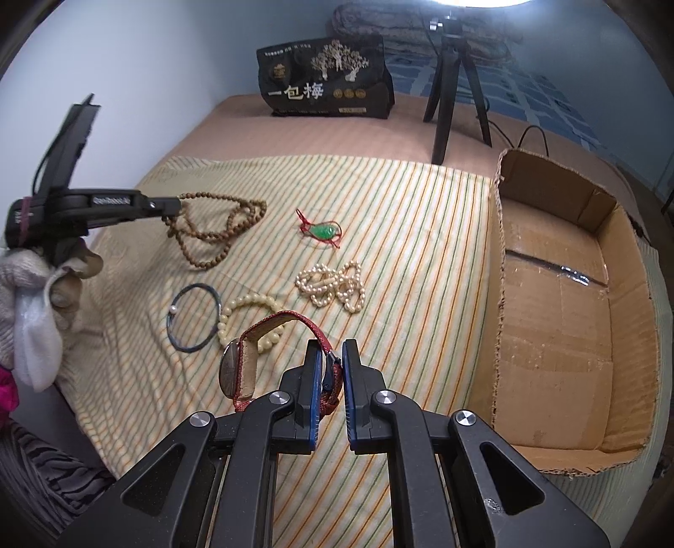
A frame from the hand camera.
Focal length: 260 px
- Has the open cardboard box at (548, 304) got more than 0.33 m of space between it and the camera? Reply YES or NO.
- NO.
- Which sits in front relative to the camera, the black printed bag at (324, 80) or the point at (190, 271)?
- The point at (190, 271).
- What is the direct line distance between the black printed bag at (324, 80) and the open cardboard box at (548, 304)?
- 0.431 m.
- Tell me the distance between the camera and the point at (516, 197).
- 0.216 m.
- Estimate the distance between the camera and the point at (280, 131).
- 0.379 m.
